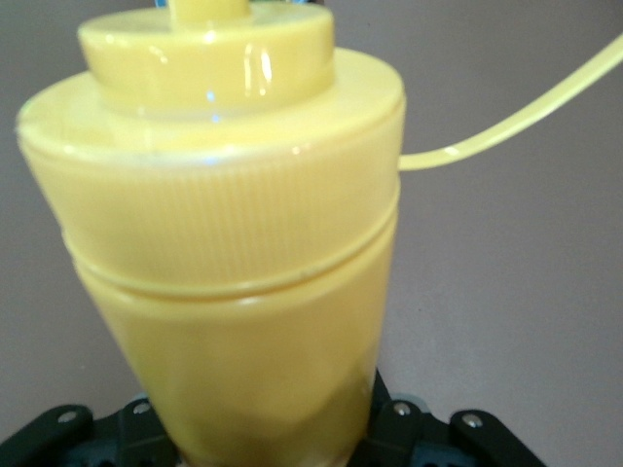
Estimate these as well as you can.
The distance from the camera to the spot at pixel (384, 444) is 93 mm.
From the look of it, the spot at pixel (205, 396) is 81 mm from the camera.
Seen from the camera, the bottle at (233, 243) lies at a depth of 62 mm.
